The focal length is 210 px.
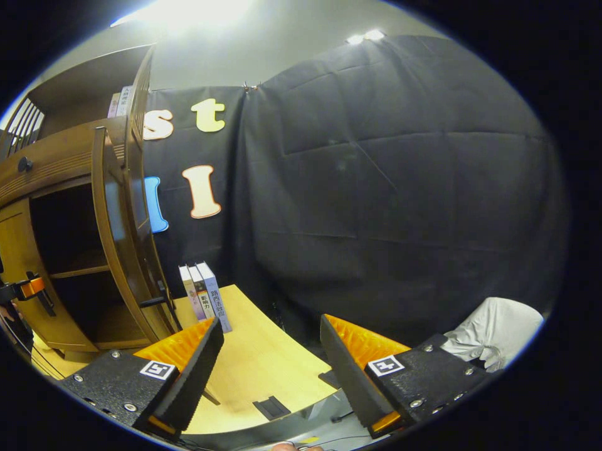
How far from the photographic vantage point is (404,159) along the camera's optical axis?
21.12 inches

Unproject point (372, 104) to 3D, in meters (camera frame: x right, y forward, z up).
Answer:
(0.275, 0.563, 0.484)

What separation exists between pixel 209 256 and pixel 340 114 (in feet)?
3.217

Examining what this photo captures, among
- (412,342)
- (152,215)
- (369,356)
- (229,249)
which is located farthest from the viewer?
(229,249)

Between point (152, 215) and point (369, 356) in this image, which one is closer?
point (369, 356)

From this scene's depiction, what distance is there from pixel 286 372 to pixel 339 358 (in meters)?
0.435

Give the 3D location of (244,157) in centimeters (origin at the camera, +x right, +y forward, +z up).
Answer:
(-29.9, 102.4, 43.1)

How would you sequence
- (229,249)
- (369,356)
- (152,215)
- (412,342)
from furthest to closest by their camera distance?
(229,249) > (152,215) > (412,342) > (369,356)

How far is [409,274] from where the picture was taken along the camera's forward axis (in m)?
0.550

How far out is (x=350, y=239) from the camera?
0.686m

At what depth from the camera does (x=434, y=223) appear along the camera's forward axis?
49.8 centimetres

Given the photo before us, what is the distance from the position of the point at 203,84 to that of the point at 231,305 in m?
1.443

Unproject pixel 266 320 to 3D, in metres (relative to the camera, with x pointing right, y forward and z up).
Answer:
(-0.108, 0.611, -0.369)

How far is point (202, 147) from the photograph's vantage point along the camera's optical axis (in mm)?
904

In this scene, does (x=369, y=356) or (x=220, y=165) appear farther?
(x=220, y=165)

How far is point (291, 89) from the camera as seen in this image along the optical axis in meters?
0.781

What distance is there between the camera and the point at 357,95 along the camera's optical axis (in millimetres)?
588

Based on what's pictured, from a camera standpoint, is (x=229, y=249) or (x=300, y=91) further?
(x=229, y=249)

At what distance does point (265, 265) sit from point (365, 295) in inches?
21.13

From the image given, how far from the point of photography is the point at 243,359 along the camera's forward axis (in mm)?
419

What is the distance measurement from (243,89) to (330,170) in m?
0.972

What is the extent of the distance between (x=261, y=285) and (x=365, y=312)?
0.664 meters

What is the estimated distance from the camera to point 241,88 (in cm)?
101.2
